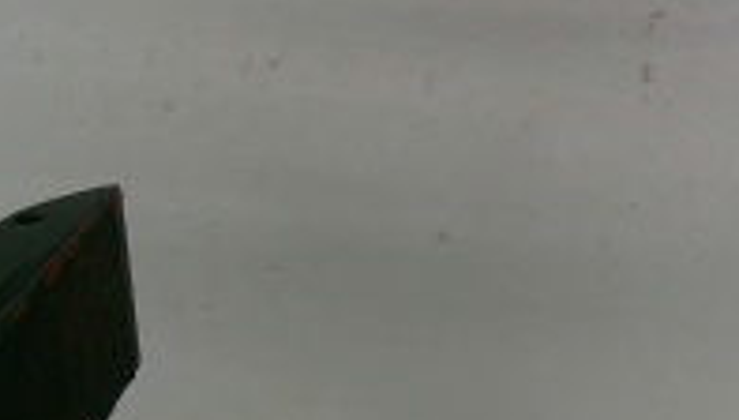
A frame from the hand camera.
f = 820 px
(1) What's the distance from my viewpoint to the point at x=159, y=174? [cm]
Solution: 20.8 cm
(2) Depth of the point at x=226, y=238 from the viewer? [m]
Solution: 0.212 m
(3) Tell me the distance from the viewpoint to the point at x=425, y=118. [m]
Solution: 0.195 m
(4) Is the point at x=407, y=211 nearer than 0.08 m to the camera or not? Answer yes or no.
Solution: no
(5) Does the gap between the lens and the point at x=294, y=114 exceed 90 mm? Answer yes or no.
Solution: yes
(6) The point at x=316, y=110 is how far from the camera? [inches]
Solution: 7.8 in
